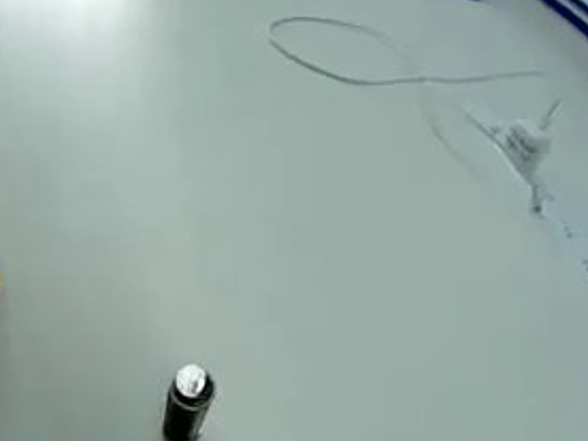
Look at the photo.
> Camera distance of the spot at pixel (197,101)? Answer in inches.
13.2
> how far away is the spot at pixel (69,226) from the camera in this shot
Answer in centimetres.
22.8
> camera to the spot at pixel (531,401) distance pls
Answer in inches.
9.2
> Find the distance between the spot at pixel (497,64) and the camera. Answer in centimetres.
58.9
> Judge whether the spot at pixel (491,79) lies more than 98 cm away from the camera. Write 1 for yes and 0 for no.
0
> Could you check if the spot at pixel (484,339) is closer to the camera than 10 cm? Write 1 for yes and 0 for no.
0
